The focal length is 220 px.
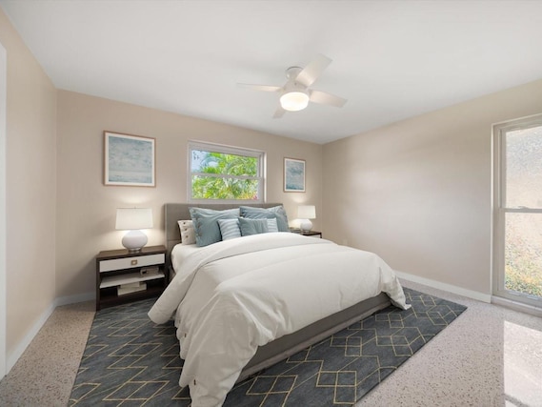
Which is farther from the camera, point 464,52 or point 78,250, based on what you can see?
point 78,250

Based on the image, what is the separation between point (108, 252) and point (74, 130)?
4.89 ft

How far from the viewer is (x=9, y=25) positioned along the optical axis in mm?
1565

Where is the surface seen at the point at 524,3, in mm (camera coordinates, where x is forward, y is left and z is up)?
(1467, -1644, 1300)

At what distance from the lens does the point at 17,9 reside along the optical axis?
4.86ft

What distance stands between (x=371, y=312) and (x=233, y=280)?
163 centimetres

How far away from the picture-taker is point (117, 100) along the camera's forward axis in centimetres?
281

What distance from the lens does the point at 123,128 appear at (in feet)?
9.36

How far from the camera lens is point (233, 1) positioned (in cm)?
144

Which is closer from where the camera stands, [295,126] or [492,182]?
[492,182]

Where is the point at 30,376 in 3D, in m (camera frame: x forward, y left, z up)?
(1.48, 1.62, -1.17)

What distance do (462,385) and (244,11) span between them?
288cm

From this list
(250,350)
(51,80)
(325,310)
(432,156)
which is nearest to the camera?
(250,350)

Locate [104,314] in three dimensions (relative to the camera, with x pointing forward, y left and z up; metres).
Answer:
(2.34, 1.78, -1.18)

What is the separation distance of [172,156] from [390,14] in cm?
285

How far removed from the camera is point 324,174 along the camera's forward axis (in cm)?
491

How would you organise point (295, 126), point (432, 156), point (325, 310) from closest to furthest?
point (325, 310) → point (432, 156) → point (295, 126)

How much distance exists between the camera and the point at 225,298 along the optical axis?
139 centimetres

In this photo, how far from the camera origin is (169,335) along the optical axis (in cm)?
197

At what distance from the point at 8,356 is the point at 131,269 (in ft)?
3.93

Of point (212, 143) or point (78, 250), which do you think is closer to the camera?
point (78, 250)

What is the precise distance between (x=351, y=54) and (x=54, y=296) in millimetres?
3954

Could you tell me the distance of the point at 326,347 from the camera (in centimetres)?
183
